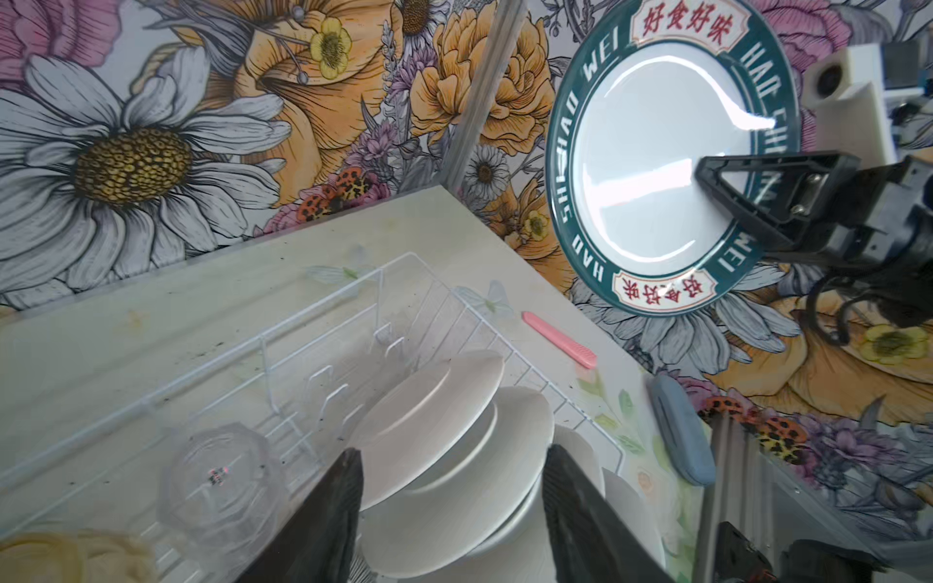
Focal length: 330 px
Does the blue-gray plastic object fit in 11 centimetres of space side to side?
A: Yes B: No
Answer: A
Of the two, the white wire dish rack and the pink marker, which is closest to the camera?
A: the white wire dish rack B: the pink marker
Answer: A
